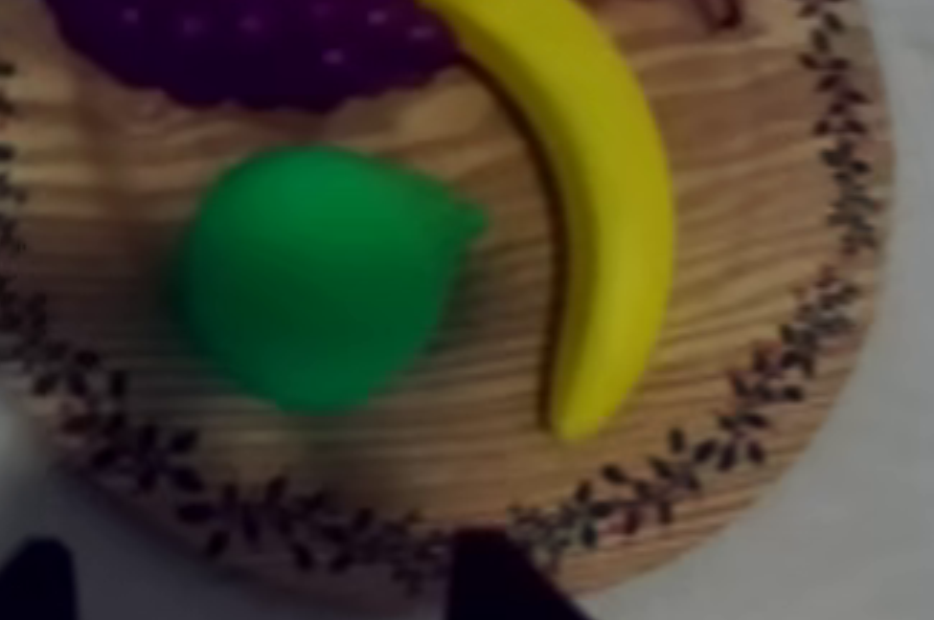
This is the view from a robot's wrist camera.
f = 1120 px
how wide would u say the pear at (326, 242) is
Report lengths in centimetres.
About 6.0 centimetres, judging by the image.
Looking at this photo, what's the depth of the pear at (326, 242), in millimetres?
Around 245 millimetres.
